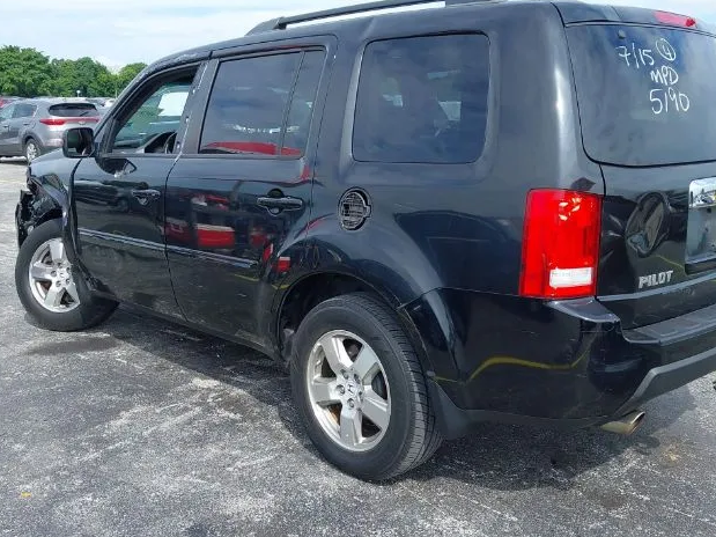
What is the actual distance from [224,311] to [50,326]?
2.14 metres

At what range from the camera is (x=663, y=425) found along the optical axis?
404 centimetres

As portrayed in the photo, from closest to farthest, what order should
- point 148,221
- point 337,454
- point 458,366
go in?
point 458,366 → point 337,454 → point 148,221

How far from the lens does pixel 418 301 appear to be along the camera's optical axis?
9.84ft

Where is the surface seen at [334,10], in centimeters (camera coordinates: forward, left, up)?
(375, 11, 120)

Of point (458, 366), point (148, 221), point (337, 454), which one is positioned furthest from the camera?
point (148, 221)

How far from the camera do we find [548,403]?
2843 millimetres

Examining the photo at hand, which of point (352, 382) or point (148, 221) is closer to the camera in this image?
point (352, 382)

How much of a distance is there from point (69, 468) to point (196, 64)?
7.00 ft

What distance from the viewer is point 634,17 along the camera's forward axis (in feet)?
10.0

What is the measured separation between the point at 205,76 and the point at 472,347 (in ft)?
7.11

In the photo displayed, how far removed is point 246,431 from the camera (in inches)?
156

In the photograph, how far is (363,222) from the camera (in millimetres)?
3200

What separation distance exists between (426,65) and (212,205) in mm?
1318

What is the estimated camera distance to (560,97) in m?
2.75

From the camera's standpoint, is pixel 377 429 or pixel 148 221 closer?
pixel 377 429

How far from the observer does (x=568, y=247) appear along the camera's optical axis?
2708 millimetres

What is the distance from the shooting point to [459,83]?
302 cm

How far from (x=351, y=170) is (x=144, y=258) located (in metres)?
1.67

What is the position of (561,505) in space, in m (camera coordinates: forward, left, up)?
(3.25, -0.82, -0.95)

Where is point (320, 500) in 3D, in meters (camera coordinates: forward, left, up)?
(3.28, 0.15, -0.94)

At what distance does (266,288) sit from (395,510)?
1140 mm

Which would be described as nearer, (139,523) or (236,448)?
(139,523)
